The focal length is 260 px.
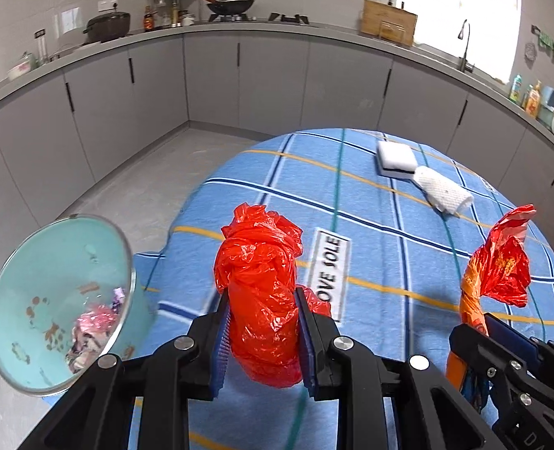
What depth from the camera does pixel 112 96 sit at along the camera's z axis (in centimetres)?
97.8

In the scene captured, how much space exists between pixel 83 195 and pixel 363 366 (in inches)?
56.48

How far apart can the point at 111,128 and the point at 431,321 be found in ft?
4.783

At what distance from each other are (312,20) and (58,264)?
1.938m

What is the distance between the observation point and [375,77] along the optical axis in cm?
106.9

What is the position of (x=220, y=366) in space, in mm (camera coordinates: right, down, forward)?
(-19, 48, 76)

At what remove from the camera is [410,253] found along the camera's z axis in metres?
0.243

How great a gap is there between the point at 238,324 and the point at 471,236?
335 mm

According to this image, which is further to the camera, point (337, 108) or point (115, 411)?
point (337, 108)

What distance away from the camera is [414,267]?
0.755 ft

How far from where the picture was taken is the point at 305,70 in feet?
3.889

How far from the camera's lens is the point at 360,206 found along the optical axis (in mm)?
286

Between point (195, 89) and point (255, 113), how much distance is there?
459 millimetres

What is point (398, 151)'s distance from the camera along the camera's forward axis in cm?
33.3

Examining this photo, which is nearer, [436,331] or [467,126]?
[436,331]

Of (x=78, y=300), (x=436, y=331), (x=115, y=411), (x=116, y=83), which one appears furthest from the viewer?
(x=116, y=83)

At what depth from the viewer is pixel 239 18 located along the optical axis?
1.239 metres

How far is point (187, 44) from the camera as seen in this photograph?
125.6cm

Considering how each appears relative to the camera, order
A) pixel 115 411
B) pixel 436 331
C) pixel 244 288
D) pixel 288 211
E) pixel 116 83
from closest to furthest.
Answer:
pixel 115 411 → pixel 244 288 → pixel 436 331 → pixel 288 211 → pixel 116 83

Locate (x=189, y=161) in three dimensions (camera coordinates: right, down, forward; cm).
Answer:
(-51.5, -38.2, 142.8)

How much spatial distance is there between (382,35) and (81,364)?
1.970 m

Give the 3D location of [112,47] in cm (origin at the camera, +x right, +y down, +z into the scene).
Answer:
(-76.7, -86.8, 81.6)

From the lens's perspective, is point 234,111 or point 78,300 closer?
point 78,300
